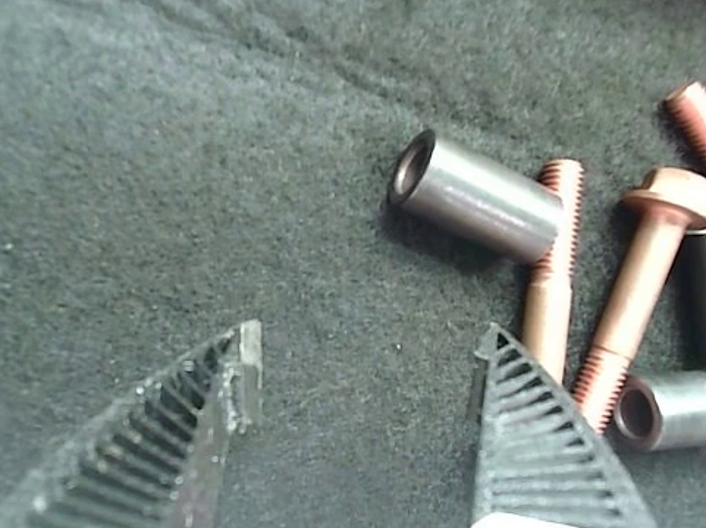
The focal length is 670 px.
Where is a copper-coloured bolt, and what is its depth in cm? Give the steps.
Location: (672, 200)
Opposite edges: (574, 387), (690, 171)
Size in the image = √((690 − 574)² + (387 − 171)²) = 245 px
Actual size ≈ 5.6 cm
Distance from the camera = focal length × actual size ÷ size in the image = 670 × 5.6 ÷ 245 = 15.3 cm
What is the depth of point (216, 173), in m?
0.140
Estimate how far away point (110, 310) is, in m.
0.134
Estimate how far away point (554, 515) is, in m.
0.081
